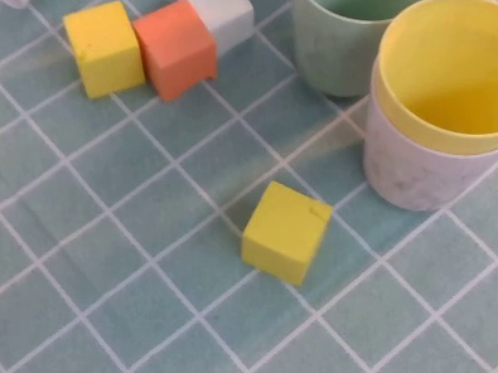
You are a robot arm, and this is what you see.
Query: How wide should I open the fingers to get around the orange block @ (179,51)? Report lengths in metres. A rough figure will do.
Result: 0.04 m
